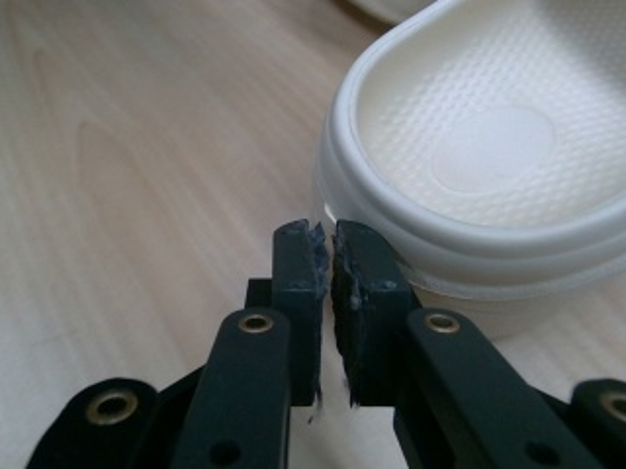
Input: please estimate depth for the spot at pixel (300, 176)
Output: Maybe 16.4 centimetres.
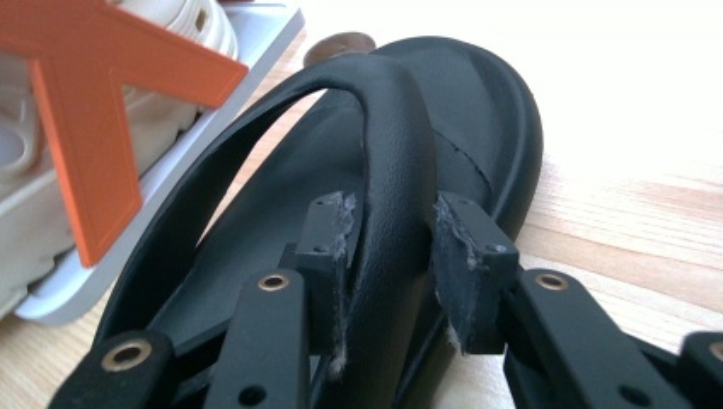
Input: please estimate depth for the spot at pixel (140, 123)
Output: Maybe 19.1 centimetres.
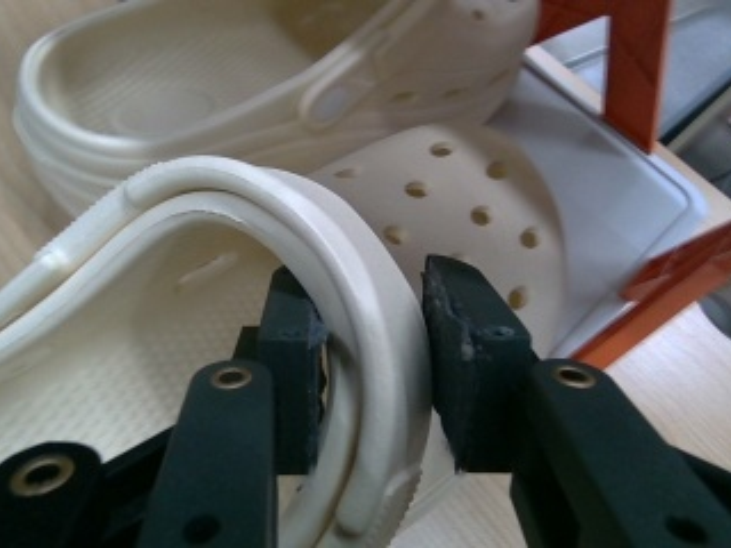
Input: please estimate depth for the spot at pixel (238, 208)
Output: Maybe 9.0 centimetres.
